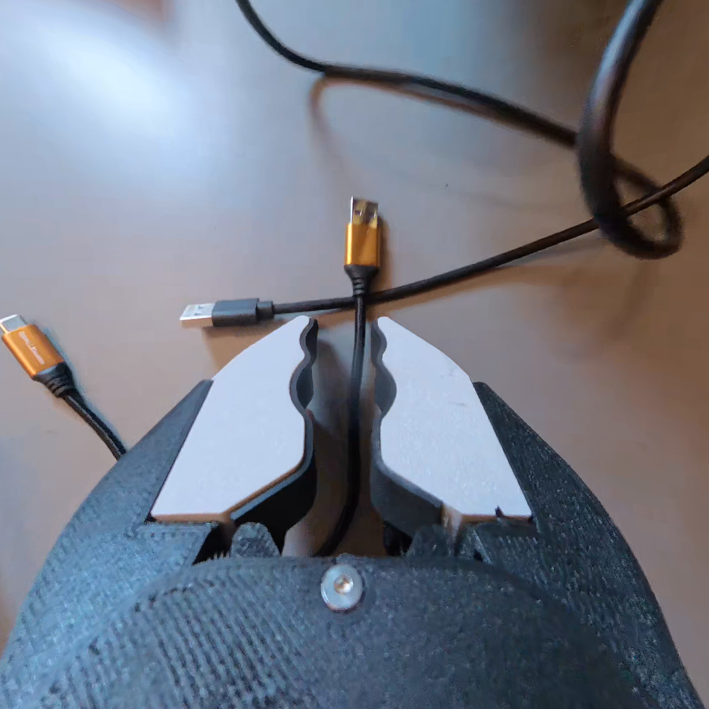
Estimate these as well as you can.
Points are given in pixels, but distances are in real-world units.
Q: Work out how far pixel (90, 390) is from pixel (452, 146).
A: About 19.0 centimetres, straight-line.
Q: Work out how far pixel (517, 473) is from pixel (520, 223).
A: About 12.2 centimetres, straight-line.
Q: Work out how far pixel (621, 185) is from pixel (241, 522).
A: About 19.5 centimetres, straight-line.
Q: What's nearer the camera in this picture, pixel (452, 146) or pixel (517, 473)?
A: Pixel (517, 473) is nearer the lens.
Q: So how far away from us is pixel (520, 223) in this picture?
A: Maybe 15.4 centimetres.
Q: What's the distance to pixel (315, 18) from the camera position?
A: It's roughly 15.9 centimetres from the lens.
Q: How far away does pixel (241, 522) sit from the point where this was shot?
A: Around 6.4 centimetres.
